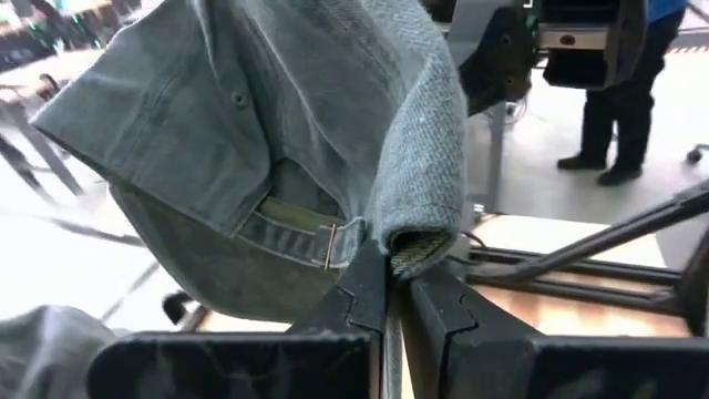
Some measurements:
- Verify: the point at (x=531, y=101) has smaller depth from the camera than the point at (x=526, y=171). Answer yes or no.
- no
- How far away does the point at (x=237, y=216) sit from the point where this was shot?
- 0.18 meters
- Estimate how far the point at (x=526, y=171) lies from the point at (x=531, y=101) in the physical scene.
- 1.02 meters
- What depth would a depth sensor at the camera report for the point at (x=542, y=265)?
- 0.51 meters
- Which object has the greater depth, the point at (x=69, y=200) or the point at (x=157, y=171)?
- the point at (x=69, y=200)
- Along the viewing direction, how far away is the point at (x=500, y=121)?
- 1.49 meters
